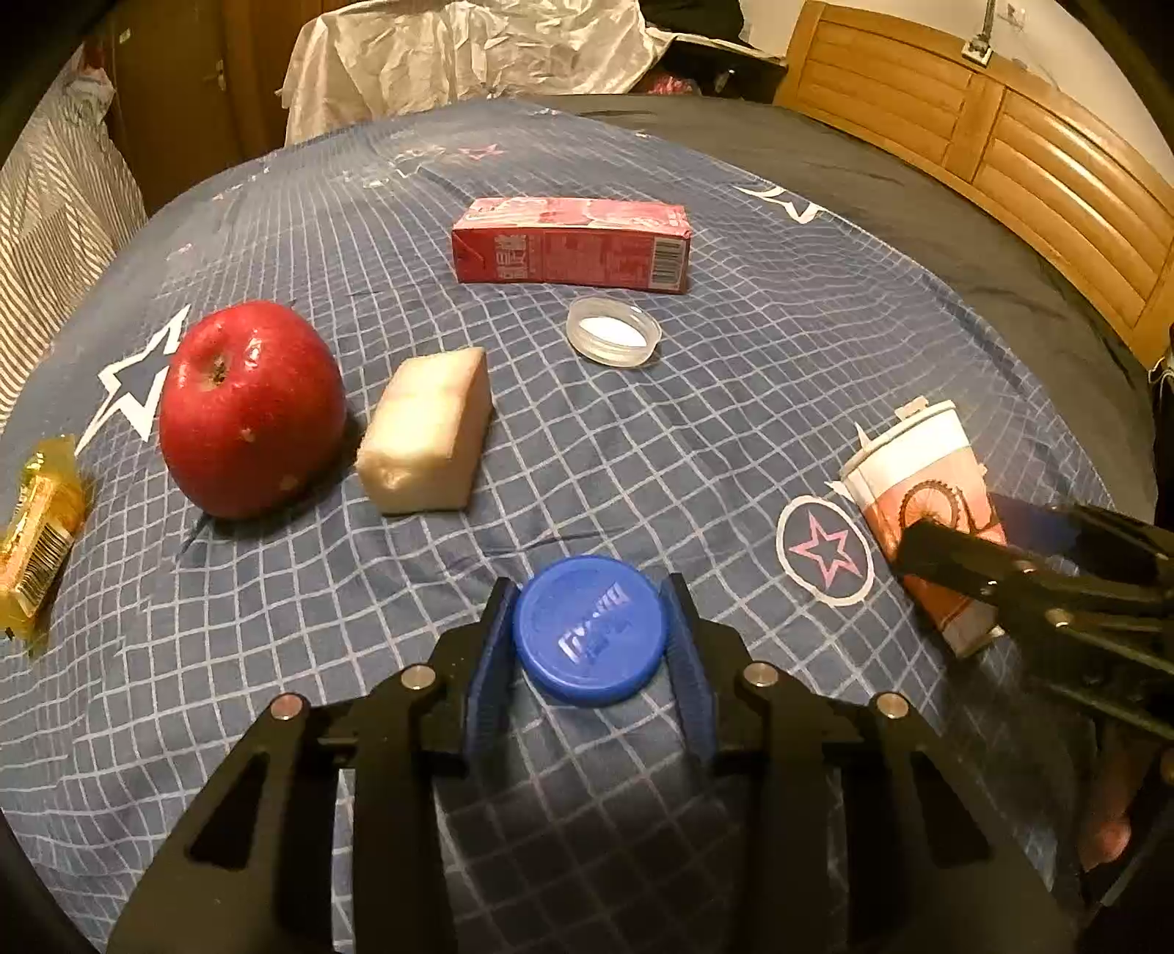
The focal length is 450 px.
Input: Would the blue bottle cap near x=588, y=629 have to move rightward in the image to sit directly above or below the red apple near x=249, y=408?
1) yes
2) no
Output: 2
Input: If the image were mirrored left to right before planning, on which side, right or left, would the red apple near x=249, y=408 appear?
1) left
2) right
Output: 2
